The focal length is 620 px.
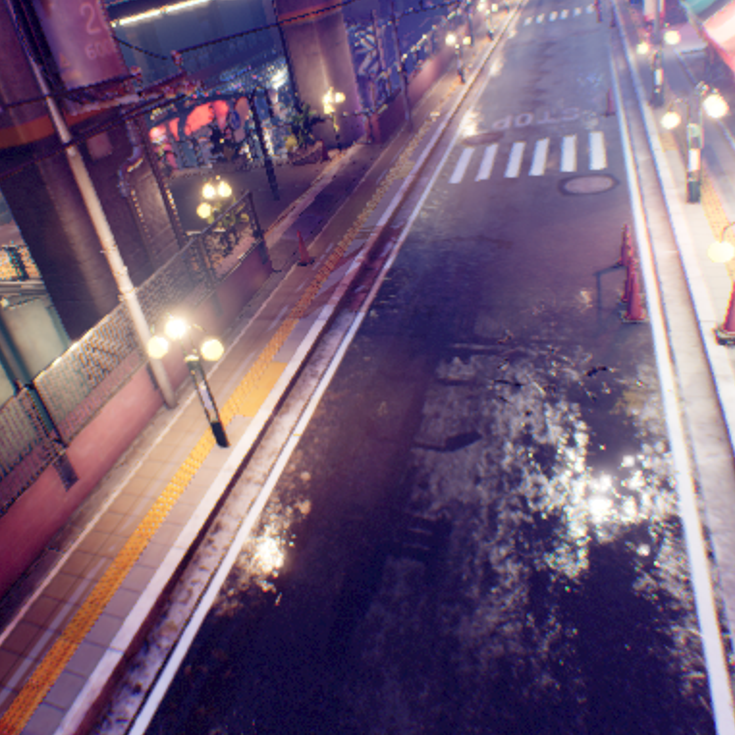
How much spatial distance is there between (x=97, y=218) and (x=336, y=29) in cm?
1700

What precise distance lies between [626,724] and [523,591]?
1.42 metres

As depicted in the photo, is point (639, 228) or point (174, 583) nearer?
point (174, 583)

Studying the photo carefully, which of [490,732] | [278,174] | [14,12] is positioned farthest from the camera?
[278,174]

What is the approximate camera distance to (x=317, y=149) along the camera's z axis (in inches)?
826

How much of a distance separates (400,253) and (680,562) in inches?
355

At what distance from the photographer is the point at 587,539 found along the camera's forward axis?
307 inches

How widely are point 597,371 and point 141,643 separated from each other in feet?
24.1

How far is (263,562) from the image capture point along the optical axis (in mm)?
8165

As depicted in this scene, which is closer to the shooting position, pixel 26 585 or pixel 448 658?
pixel 448 658

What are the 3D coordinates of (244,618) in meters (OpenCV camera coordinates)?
(-1.49, 2.83, 7.58)

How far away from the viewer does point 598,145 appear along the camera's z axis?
18.1 m

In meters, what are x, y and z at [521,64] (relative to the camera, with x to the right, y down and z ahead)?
(7.48, -14.93, 29.51)

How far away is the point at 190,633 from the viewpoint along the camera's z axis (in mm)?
7512

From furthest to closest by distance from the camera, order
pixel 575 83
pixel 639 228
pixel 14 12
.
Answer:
pixel 575 83, pixel 639 228, pixel 14 12

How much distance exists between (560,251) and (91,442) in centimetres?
988

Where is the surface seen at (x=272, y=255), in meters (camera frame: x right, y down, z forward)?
(-2.40, -2.86, 15.05)

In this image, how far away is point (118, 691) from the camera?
23.1 feet

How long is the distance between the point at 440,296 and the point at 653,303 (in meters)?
3.69

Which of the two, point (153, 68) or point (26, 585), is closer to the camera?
point (26, 585)

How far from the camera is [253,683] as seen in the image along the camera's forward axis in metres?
6.96

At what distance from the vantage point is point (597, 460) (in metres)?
8.71

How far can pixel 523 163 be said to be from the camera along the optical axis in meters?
18.2
